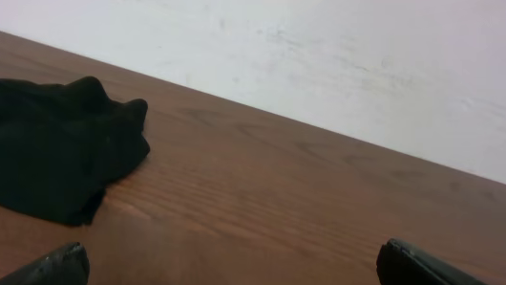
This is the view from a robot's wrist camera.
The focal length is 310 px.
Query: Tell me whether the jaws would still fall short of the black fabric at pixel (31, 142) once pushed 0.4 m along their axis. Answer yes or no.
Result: No.
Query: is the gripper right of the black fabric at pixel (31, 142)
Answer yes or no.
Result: Yes.
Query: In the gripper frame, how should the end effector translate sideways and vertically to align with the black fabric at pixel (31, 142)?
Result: 0.187 m to the left, 0.050 m down.
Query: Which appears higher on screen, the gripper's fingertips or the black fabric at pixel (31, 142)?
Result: The black fabric at pixel (31, 142).
